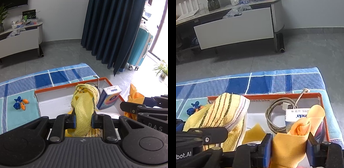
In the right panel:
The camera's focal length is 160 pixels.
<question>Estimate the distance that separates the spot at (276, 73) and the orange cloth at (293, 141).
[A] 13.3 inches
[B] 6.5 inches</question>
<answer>A</answer>
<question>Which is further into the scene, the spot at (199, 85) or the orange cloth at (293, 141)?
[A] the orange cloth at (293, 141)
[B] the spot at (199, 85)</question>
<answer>B</answer>
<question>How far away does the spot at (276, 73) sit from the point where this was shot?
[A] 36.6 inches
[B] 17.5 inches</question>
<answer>B</answer>
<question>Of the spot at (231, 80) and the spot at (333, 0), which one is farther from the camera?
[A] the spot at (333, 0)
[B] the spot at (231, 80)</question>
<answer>A</answer>
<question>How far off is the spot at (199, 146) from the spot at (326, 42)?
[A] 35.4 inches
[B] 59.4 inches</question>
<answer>B</answer>
